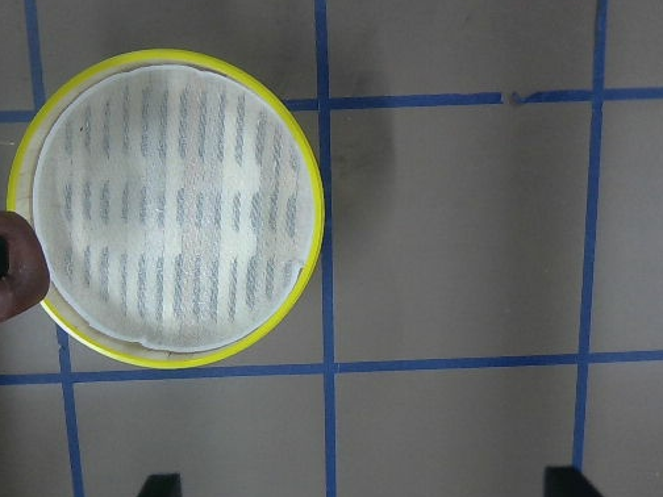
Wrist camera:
real distance the bun at pixel [4, 283] to the steamer at pixel [172, 242] (inches) = 5.1
viewer distance to the steamer at pixel [172, 242] (inches) = 17.9
distance camera to the point at [207, 216] (inches) = 17.8
camera-nearest of the point at [238, 3] and the bun at pixel [4, 283] = bun at pixel [4, 283]
